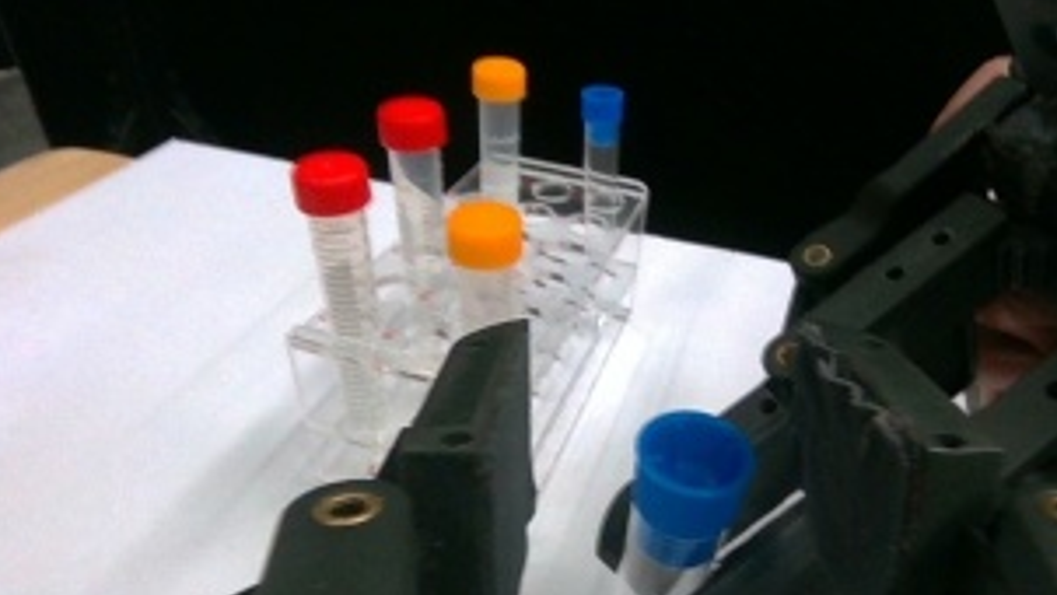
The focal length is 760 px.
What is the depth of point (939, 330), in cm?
14.4
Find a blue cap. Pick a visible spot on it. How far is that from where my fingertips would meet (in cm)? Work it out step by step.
Where the fingertips would meet: at (664, 401), depth ≈ 11.2 cm
Blue cap: at (694, 453), depth ≈ 11.2 cm
Forward = object depth − fingertip depth = 11.2 − 11.2 = 0.0 cm
Right of the fingertips ≈ 0.4 cm
Down from the fingertips ≈ 0.8 cm
Straight-line distance = √(forward² + right² + down²) = √(0.0² + 0.4² + 0.8²) = 0.9 cm
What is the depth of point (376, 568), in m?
0.063
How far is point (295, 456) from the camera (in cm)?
29.5
